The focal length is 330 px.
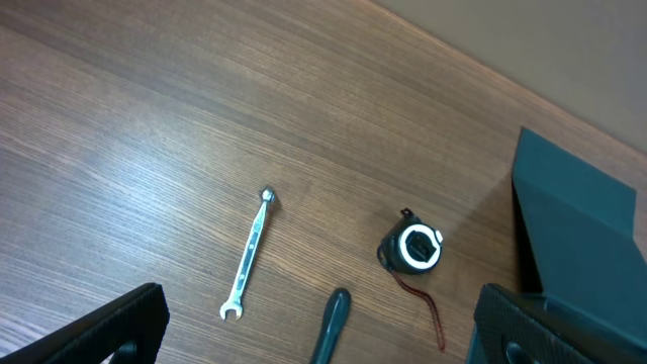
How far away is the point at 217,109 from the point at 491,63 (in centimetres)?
38.6

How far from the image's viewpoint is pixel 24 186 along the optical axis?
0.966ft

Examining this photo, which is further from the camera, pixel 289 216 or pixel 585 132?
pixel 585 132

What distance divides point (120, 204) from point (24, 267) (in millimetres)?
87

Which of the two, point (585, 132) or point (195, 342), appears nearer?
point (195, 342)

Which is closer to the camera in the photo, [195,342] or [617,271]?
[195,342]

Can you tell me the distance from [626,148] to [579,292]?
319 mm

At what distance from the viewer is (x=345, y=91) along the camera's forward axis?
403 millimetres

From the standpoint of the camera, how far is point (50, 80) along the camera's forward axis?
12.79 inches

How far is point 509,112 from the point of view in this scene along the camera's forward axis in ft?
1.499

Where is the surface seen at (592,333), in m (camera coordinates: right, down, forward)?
(0.258, 0.143, 0.311)

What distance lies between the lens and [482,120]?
44.1 cm

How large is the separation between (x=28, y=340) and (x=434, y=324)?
36.8 cm

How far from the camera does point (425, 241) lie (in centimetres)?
33.3

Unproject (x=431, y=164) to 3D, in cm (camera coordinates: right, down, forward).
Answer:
(13.2, -2.3, 40.3)

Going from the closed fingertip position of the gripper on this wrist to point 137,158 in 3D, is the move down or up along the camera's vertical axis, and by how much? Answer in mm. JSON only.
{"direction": "up", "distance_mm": 59}

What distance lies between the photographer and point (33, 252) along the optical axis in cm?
28.2

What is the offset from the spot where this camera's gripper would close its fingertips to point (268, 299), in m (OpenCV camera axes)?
(-0.052, 0.079, 0.221)

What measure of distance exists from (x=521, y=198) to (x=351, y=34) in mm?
296

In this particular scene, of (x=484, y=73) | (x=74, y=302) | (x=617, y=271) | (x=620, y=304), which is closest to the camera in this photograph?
(x=74, y=302)

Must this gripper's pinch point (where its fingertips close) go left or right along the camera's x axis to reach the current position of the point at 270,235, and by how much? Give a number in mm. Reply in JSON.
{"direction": "left", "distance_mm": 53}

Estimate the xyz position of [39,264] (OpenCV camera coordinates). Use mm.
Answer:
(-245, 70, 281)

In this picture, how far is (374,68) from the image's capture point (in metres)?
0.423

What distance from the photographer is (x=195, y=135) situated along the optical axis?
34.4cm

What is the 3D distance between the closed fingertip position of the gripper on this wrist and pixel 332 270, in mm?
250

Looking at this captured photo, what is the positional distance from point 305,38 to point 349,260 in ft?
0.901

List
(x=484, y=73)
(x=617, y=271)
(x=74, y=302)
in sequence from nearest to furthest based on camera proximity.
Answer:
(x=74, y=302) → (x=617, y=271) → (x=484, y=73)
